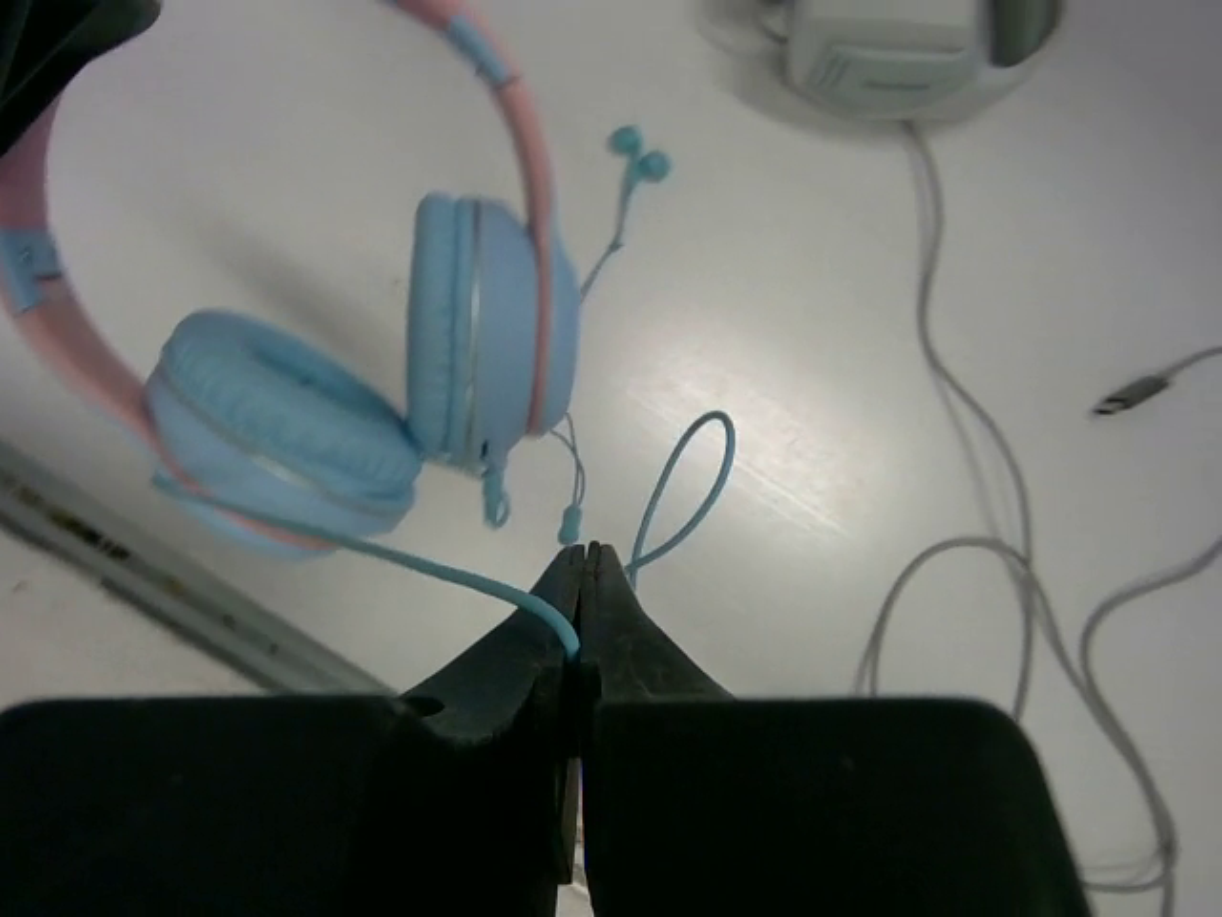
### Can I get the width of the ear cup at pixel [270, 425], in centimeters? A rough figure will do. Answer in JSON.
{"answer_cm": 8}

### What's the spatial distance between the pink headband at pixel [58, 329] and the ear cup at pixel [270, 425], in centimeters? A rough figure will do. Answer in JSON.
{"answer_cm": 8}

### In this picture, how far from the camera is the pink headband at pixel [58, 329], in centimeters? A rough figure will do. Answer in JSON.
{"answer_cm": 23}

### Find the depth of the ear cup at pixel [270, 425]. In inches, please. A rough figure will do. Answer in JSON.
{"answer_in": 9}

